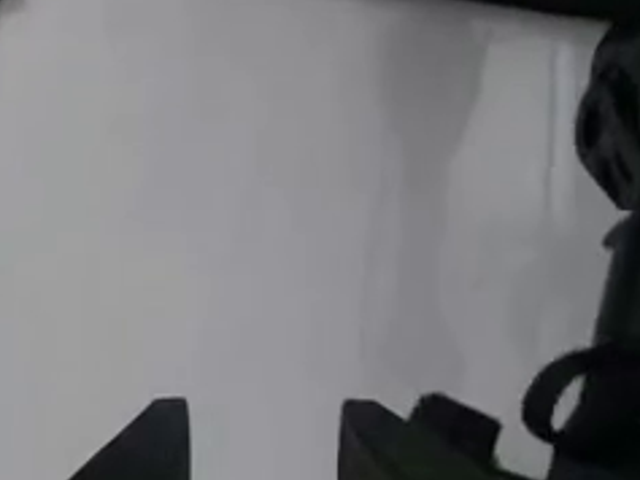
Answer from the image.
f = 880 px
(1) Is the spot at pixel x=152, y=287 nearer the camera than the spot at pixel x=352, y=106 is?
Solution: Yes.
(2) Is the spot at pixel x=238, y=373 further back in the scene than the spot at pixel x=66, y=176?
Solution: No.
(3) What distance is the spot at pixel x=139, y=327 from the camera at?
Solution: 0.538 meters, roughly.
